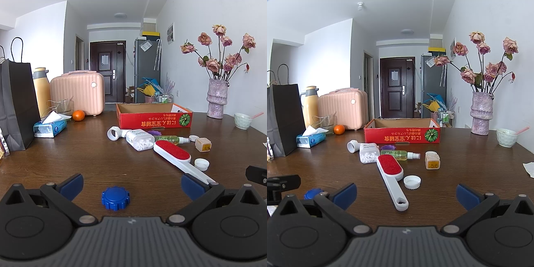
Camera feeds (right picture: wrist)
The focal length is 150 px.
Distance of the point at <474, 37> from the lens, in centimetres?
56.0 centimetres
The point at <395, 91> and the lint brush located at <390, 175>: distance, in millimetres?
4930 millimetres
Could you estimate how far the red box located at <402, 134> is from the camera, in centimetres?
64.6 centimetres
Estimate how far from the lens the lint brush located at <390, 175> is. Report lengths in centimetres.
36.6 centimetres
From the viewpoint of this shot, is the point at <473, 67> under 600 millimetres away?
nope
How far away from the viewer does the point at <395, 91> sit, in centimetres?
504.9 centimetres
